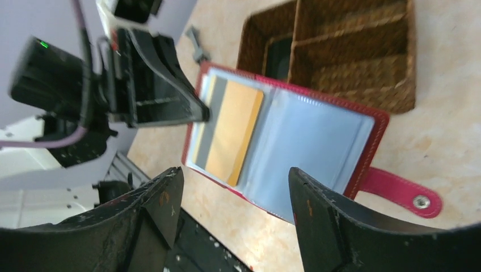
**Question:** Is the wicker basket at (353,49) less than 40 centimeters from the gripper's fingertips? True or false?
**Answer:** true

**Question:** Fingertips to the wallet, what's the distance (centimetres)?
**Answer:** 5.8

